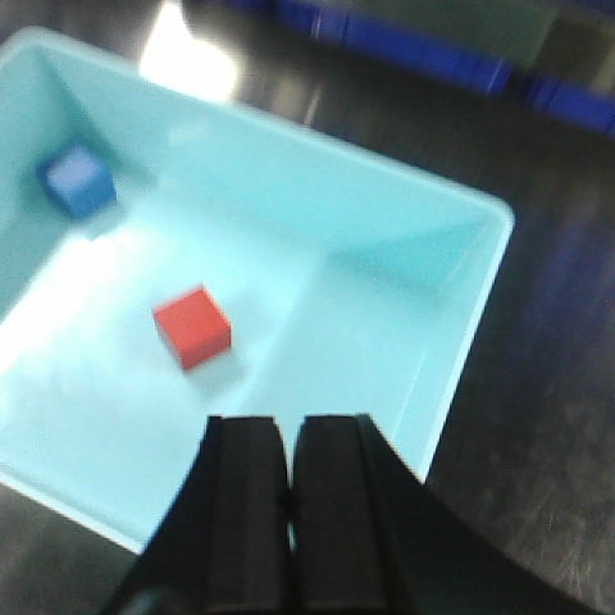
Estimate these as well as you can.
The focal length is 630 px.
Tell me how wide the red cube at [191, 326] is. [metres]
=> approximately 0.038 m
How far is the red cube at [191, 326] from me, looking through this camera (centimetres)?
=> approximately 37.7 cm
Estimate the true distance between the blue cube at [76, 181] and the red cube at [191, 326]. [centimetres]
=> approximately 13.8 cm
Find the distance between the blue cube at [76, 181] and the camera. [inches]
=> approximately 16.9 in
